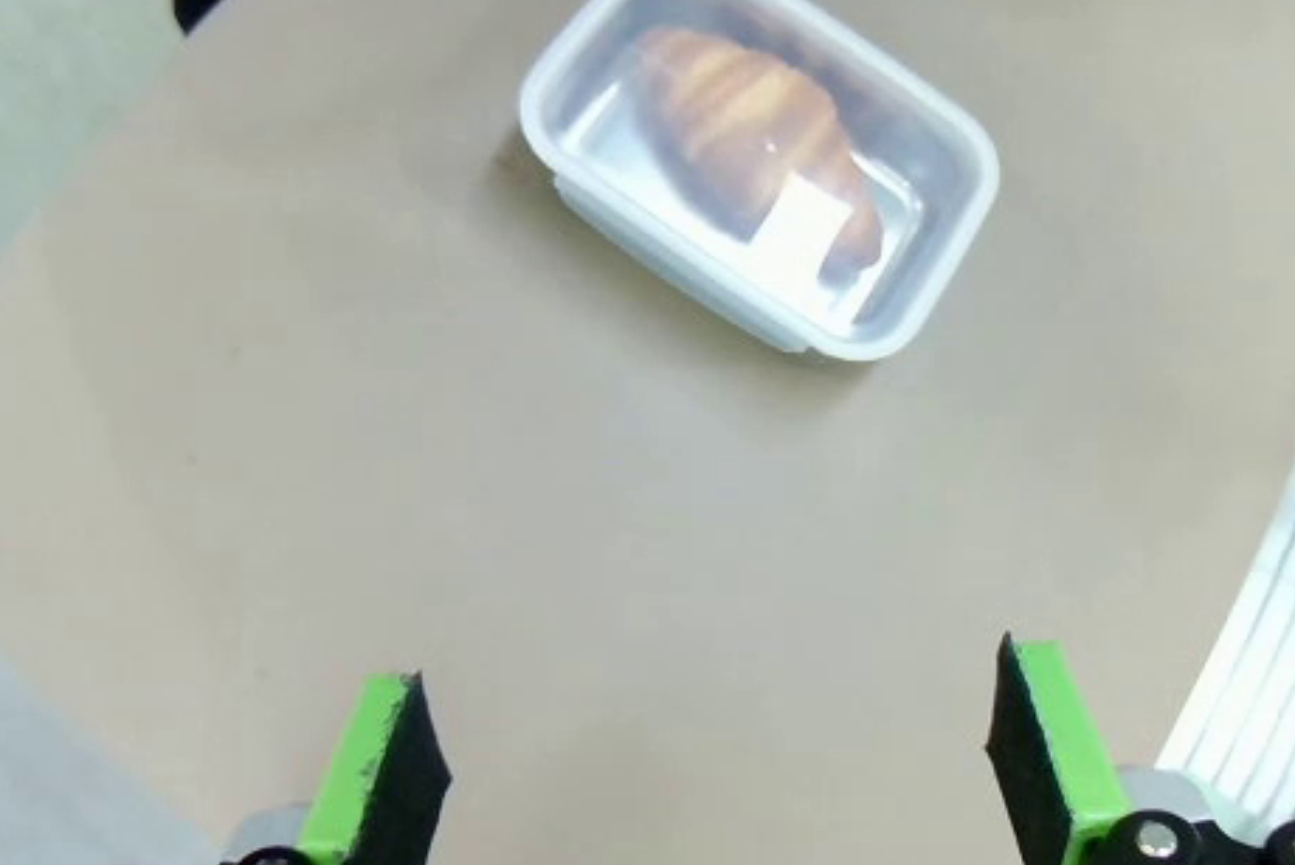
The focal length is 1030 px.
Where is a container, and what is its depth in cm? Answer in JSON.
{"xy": [713, 122], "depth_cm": 43.9}
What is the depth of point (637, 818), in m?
0.41
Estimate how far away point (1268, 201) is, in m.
0.54
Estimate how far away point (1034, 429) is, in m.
0.48
